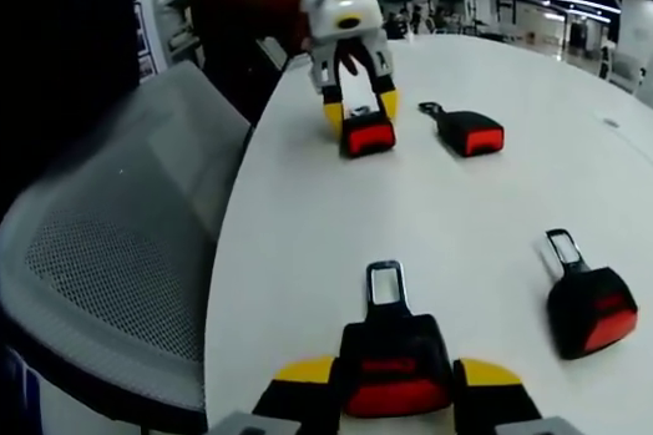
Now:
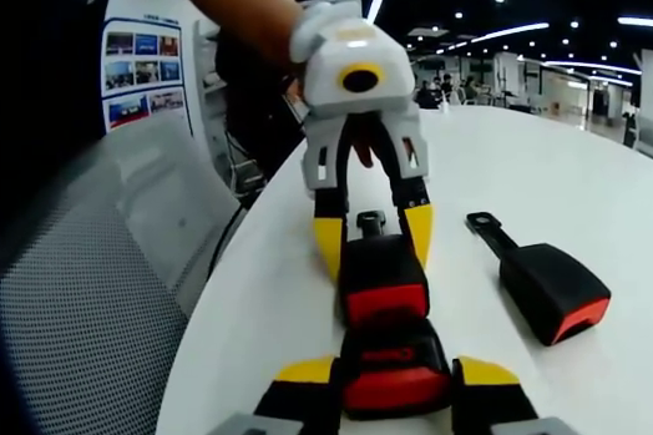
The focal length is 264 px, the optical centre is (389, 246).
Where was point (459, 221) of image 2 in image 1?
[414, 108]
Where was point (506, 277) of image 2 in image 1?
[440, 128]
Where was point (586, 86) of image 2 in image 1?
[563, 19]
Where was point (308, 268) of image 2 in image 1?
[316, 141]
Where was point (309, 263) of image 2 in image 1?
[316, 139]
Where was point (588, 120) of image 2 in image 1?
[565, 50]
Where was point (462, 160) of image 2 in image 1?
[421, 75]
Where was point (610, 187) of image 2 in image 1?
[548, 93]
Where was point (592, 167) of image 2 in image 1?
[537, 80]
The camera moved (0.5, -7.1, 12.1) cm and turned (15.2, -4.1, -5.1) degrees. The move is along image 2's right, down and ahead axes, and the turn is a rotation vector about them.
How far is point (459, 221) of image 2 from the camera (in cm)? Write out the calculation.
In image 1: (414, 108)
Lens distortion: too large to triangulate
Depth by eye ≈ 25.3 cm
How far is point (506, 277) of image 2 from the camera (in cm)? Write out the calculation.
In image 1: (440, 128)
Lens distortion: too large to triangulate
Depth by eye ≈ 16.8 cm
